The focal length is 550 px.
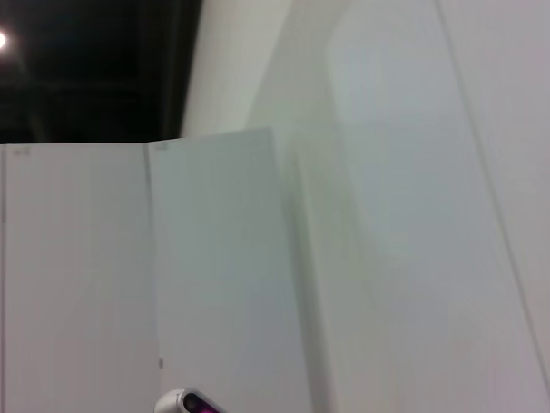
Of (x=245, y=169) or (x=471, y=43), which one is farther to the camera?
(x=245, y=169)

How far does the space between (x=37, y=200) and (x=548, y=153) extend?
50.87 inches

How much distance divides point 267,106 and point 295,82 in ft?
0.906

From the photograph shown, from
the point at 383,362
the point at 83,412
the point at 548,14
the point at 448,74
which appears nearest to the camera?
the point at 548,14

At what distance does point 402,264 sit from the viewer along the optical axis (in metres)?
0.895

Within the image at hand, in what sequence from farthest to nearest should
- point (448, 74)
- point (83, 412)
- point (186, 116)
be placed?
point (186, 116), point (83, 412), point (448, 74)

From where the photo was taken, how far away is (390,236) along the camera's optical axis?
3.049 ft

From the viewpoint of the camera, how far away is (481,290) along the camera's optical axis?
700 mm

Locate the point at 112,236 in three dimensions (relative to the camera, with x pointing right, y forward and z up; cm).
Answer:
(-43.0, 146.8, -8.0)

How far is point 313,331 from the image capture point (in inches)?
53.39

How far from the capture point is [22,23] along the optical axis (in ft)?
11.984

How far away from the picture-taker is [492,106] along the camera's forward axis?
0.660 m

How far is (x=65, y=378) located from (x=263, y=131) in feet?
2.674

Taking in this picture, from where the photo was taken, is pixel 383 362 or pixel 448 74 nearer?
pixel 448 74

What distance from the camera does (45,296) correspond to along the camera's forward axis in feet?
4.637

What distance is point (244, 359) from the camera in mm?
1354

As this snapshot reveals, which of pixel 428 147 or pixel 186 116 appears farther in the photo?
pixel 186 116

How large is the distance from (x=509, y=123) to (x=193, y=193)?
0.995 meters

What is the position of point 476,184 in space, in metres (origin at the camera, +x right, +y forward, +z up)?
(0.256, 0.699, 0.028)

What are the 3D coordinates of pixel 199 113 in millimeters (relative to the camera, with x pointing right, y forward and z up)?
(-390, 2840, 482)

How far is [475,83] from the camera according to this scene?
2.261 feet

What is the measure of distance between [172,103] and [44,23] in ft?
3.468

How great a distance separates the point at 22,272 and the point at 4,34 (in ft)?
9.454
